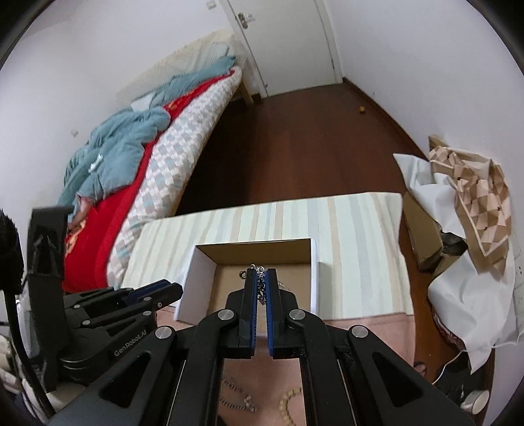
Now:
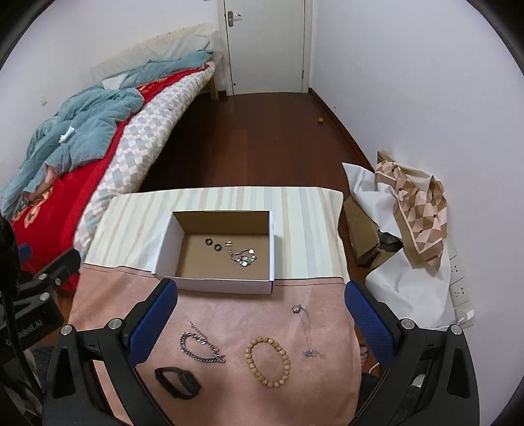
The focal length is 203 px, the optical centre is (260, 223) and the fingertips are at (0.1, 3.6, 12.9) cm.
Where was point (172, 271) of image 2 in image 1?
[203, 310]
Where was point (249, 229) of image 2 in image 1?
[289, 258]
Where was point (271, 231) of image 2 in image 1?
[313, 262]
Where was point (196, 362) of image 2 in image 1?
[226, 408]
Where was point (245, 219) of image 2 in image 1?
[282, 248]
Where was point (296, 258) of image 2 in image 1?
[348, 289]
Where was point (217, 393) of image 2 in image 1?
out of view
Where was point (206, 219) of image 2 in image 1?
[237, 250]
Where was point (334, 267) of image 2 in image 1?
[395, 298]
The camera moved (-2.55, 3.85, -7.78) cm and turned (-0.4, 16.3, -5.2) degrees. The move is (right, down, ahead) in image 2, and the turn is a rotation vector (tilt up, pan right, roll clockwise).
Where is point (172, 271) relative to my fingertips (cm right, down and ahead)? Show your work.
Match in image 1: (203, 310)
Lens distortion: small
Without the rotation = (203, 310) rotated by (0.4, -16.3, 5.2) degrees = (124, 311)
Disparity in x = 124 - 172 = -48 px
Pixels from centre = 124 - 260 = -136 px
Depth = (focal length * move right - pixels from centre * move ahead) / disparity = (203 * (-2.55) - (-136) * (-7.78)) / (-48) = (-517.65 - 1058.08) / (-48) = -1575.73 / (-48) = 32.8 cm
Right of the camera ≈ -15.6 cm
Down from the camera ≈ 8.6 cm
Offset = (right, down, depth) - fingertips = (-15.6, 8.6, 32.8) - (0.1, 3.6, 12.9) = (-15.7, 5.0, 19.9) cm
Would closing now pinch that exact spot? no
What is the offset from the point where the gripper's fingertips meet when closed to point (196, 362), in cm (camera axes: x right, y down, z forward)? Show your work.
Match in image 1: (226, 408)
Lens distortion: too large to triangulate
Depth by eye ≈ 25.3 cm
Right of the camera ≈ -10.1 cm
Down from the camera ≈ 22.0 cm
Offset = (right, down, depth) - fingertips = (-10.1, 22.0, 25.3) - (0.1, 3.6, 12.9) = (-10.2, 18.4, 12.4) cm
Would closing now pinch that exact spot? no
